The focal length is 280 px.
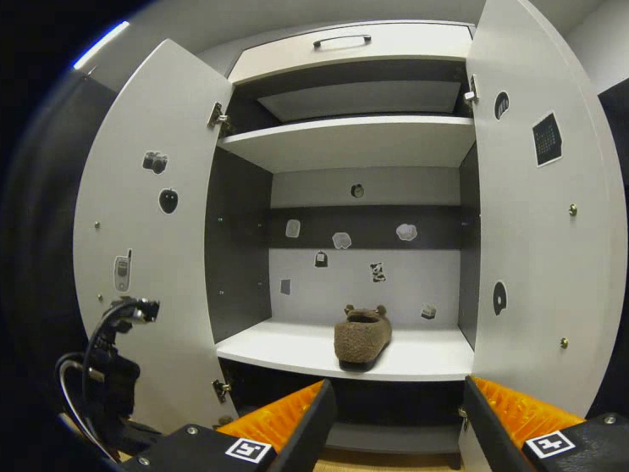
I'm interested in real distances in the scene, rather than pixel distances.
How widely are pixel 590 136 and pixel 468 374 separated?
1.314 feet

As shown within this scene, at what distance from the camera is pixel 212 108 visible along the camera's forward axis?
477 mm

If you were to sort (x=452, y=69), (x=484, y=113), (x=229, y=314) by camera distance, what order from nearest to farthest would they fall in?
(x=484, y=113)
(x=452, y=69)
(x=229, y=314)

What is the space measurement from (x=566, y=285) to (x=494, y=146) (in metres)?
0.226

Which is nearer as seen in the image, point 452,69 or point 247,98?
point 452,69

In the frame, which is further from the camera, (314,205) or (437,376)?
(314,205)

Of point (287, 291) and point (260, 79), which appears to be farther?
point (287, 291)

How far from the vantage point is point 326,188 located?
0.734 meters

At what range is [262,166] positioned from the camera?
2.321 feet

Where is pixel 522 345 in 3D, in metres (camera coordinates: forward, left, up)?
(0.167, -0.176, -0.110)

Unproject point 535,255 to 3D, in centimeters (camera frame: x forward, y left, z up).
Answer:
(16.4, -17.5, -1.5)

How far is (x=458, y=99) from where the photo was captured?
520 mm

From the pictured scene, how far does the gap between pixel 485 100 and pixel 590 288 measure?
32.0cm

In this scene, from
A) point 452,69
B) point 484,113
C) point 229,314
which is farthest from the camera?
point 229,314

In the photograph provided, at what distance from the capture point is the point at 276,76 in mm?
517

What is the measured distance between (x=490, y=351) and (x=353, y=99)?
27.50 inches

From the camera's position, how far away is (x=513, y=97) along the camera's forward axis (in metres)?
0.186

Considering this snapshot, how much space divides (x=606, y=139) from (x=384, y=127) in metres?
0.401

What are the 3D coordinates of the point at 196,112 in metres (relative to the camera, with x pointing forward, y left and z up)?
(0.436, 0.245, 0.262)

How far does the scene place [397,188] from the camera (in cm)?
66.8

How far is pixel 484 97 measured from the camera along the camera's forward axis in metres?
0.280

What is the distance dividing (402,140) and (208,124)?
393 mm

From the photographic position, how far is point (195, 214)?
0.472m
